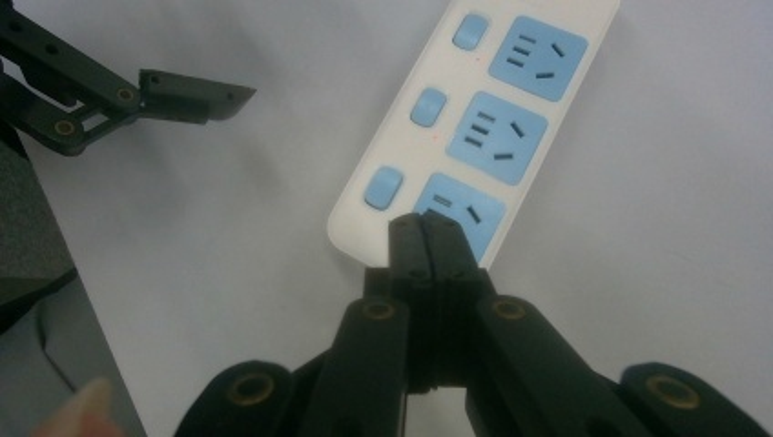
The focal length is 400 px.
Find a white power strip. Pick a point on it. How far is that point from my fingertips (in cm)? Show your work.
Where the fingertips would meet: pixel (417, 241), depth ≈ 11.2 cm
White power strip: pixel (460, 144), depth ≈ 17.2 cm
Ahead = object depth - fingertip depth = 17.2 - 11.2 = 6.0 cm
Right of the fingertips ≈ 2.3 cm
Down from the fingertips ≈ -3.8 cm
Distance = √(ahead² + right² + down²) = √(6.0² + 2.3² + (-3.8)²) = 7.5 cm
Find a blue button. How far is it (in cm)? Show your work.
Location: (385, 184)
Opposite edges: (372, 206), (394, 168)
Size in the image = √((394 - 372)² + (206 - 168)²) = 44 px
True size ≈ 1.9 cm
Depth = focal length × true size / size in the image = 400 × 1.9 / 44 = 17.3 cm
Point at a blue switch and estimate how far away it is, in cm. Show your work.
Location: (431, 102)
Opposite edges: (419, 125), (437, 89)
Size in the image = √((437 - 419)² + (125 - 89)²) = 40 px
True size ≈ 1.9 cm
Depth = focal length × true size / size in the image = 400 × 1.9 / 40 = 19.0 cm
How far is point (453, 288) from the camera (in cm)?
7.9
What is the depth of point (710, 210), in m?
0.18
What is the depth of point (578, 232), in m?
0.19
